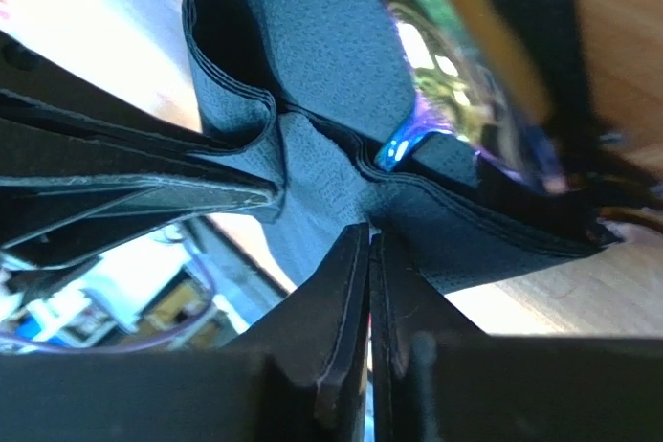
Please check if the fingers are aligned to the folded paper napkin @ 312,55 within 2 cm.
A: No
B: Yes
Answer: A: No
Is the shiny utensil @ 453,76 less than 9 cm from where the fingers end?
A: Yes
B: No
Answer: A: Yes
